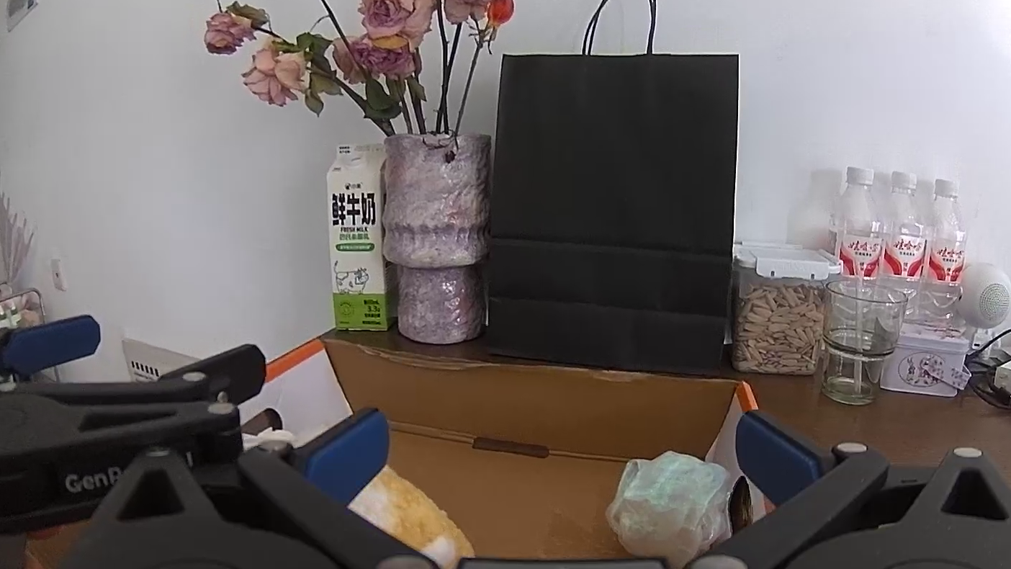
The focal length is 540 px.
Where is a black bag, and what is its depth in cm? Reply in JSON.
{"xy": [613, 190], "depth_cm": 54.1}
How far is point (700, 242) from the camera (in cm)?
52.2
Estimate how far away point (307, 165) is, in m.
0.74
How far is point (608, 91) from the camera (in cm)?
52.8
